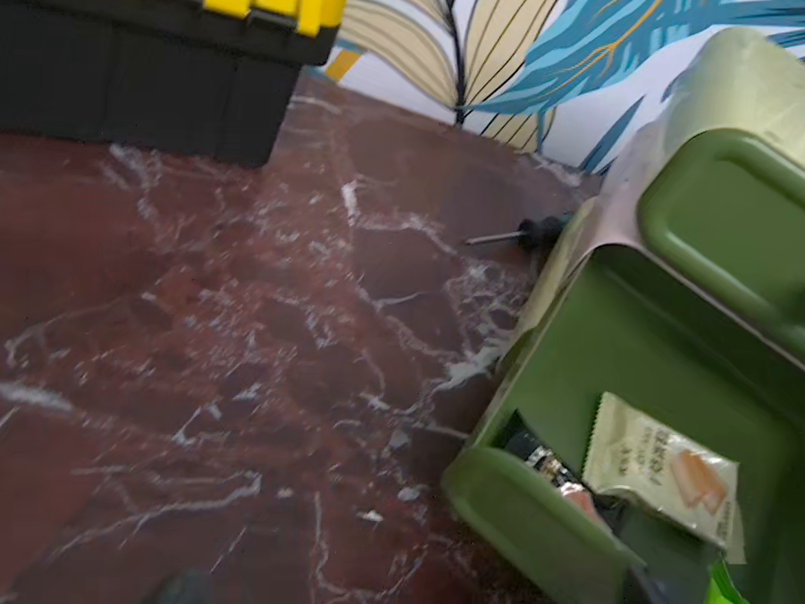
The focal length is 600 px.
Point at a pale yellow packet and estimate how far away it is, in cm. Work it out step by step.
Pixel: (649, 466)
Edges: (592, 436), (738, 512)
Size in the image = √((738 − 592)² + (512 − 436)²) = 165 px
Real size ≈ 8.3 cm
Depth = focal length × real size / size in the image = 600 × 8.3 / 165 = 30.2 cm
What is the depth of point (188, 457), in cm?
30.6
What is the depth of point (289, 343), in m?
0.377
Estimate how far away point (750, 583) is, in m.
0.320
